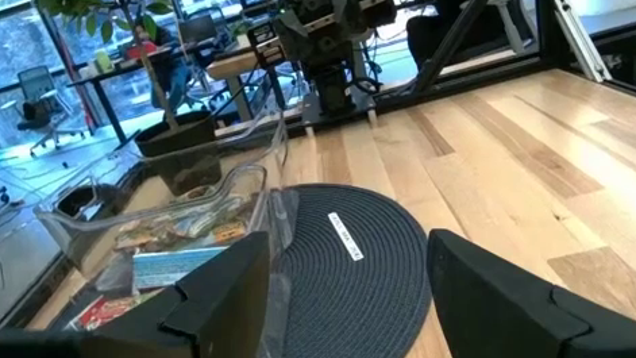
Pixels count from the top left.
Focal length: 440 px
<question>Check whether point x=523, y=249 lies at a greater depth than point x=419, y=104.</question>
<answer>nope</answer>
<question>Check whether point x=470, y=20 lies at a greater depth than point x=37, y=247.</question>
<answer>yep</answer>
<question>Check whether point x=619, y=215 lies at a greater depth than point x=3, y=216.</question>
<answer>nope</answer>
